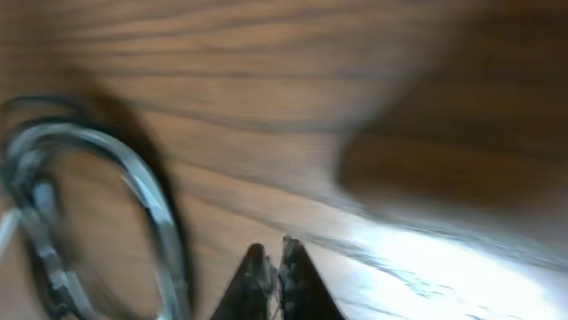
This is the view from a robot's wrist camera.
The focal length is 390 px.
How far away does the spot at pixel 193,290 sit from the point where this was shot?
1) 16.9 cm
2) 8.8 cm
1
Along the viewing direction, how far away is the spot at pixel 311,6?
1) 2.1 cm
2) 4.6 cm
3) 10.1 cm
3
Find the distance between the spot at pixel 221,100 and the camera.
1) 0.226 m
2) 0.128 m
2
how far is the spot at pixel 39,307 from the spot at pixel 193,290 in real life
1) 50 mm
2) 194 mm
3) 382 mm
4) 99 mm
2
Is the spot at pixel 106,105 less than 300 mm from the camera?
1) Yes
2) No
1
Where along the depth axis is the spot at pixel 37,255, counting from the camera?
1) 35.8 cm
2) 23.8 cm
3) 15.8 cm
2
